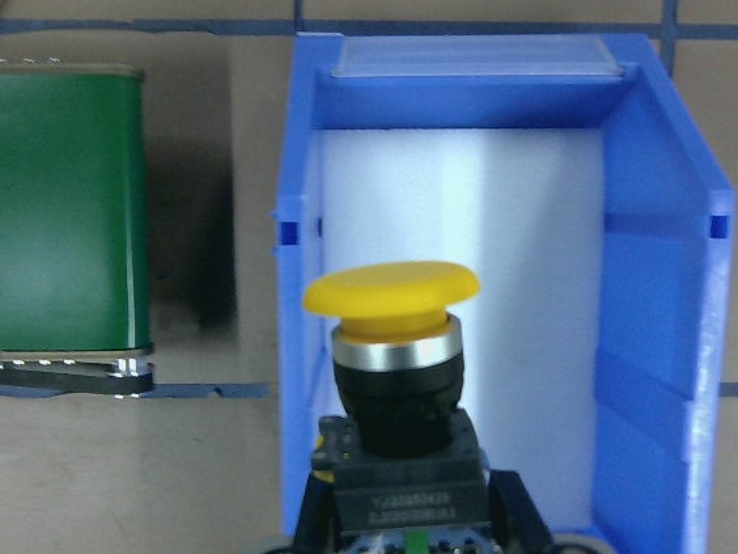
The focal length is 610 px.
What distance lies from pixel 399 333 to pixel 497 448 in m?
0.28

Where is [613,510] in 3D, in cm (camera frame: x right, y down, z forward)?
(14.7, 14.1, 36.5)

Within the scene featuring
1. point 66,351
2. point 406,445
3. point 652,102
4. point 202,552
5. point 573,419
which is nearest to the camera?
point 406,445

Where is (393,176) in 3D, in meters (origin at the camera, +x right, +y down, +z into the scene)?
(0.015, -0.061, 0.367)

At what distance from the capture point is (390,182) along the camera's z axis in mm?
368

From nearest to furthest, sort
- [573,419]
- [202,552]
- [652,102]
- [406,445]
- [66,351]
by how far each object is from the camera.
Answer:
1. [406,445]
2. [652,102]
3. [66,351]
4. [573,419]
5. [202,552]

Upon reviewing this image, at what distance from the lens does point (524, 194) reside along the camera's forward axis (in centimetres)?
37.1

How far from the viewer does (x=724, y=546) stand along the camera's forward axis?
0.43 metres

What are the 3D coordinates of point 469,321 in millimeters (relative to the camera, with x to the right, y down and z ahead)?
(62, 28, 378)

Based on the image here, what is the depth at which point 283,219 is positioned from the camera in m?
0.26

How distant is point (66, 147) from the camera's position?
1.077 ft

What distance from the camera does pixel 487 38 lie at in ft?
1.14

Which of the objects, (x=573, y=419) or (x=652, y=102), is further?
(x=573, y=419)

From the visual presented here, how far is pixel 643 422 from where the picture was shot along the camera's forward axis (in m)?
0.33

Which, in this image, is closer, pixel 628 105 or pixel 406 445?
pixel 406 445

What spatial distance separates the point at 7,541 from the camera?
0.42 meters

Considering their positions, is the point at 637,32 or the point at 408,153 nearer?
the point at 408,153

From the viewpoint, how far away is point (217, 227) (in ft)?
1.31

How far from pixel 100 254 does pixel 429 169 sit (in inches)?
7.66

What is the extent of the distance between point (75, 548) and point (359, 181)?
0.33 metres

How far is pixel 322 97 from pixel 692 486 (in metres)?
0.27

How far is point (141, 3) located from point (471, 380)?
0.32m

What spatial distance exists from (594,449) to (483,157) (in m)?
0.20
